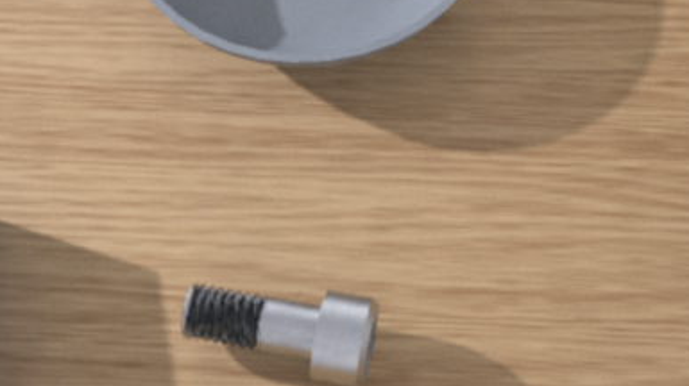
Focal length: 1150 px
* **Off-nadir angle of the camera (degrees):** 28
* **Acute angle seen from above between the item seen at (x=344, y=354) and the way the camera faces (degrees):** 74
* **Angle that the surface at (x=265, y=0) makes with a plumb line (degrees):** 90
